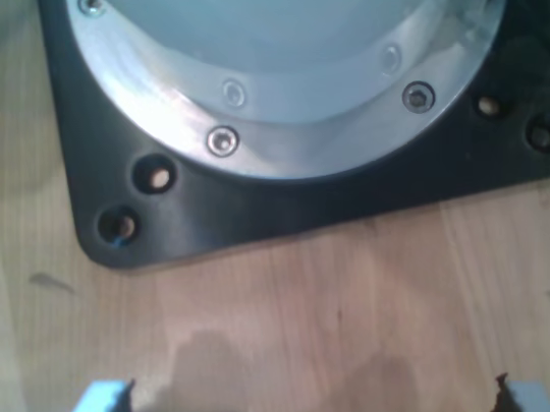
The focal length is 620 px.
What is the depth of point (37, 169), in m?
0.18
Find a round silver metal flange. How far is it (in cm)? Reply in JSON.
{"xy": [301, 124], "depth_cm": 13.9}
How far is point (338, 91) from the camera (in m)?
0.12
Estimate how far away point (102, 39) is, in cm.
16.8
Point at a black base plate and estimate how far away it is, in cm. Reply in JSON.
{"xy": [470, 154], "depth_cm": 16.8}
